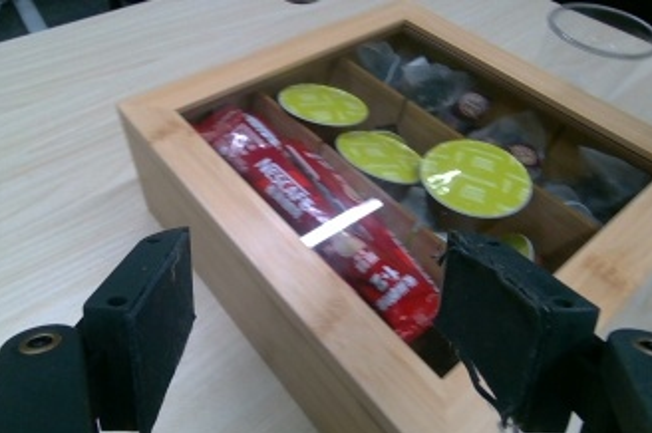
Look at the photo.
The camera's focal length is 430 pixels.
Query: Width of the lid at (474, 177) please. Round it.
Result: 5 cm
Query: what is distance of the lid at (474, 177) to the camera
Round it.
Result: 22 cm
